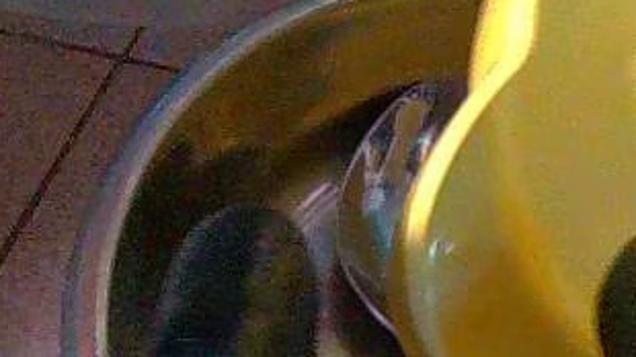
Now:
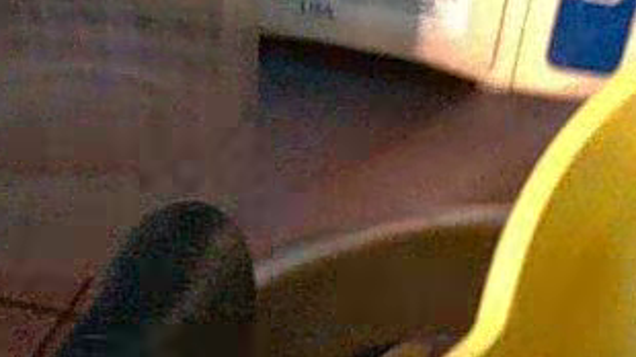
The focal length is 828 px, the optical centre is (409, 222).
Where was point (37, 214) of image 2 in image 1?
out of view
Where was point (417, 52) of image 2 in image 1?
out of view
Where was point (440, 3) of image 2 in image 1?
out of view
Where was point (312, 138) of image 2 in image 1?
out of view
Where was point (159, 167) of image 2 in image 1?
out of view
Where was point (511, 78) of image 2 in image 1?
out of view
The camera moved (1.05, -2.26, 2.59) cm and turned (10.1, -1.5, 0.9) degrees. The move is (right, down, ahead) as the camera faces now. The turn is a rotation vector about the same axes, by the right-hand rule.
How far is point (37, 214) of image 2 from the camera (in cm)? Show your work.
In image 1: out of view, so can't triangulate
Depth by eye ≈ 17.7 cm
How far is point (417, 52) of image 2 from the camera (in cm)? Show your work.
In image 1: out of view, so can't triangulate
Depth by eye ≈ 21.7 cm
